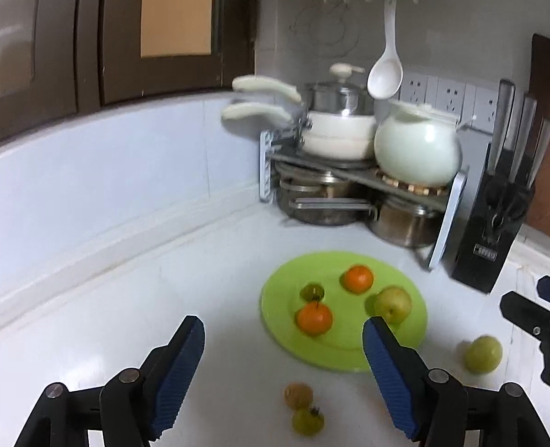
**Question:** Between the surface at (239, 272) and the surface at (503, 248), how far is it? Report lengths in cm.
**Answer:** I get 42.9cm.

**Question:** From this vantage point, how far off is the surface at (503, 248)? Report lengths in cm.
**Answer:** Looks like 33.5cm.

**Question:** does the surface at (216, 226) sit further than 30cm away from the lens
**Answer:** Yes

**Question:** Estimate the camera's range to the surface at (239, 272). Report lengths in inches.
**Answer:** The surface at (239, 272) sits about 16.8in away.

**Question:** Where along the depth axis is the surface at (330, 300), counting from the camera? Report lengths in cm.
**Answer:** It's roughly 36.9cm from the lens.

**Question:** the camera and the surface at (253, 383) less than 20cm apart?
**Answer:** No

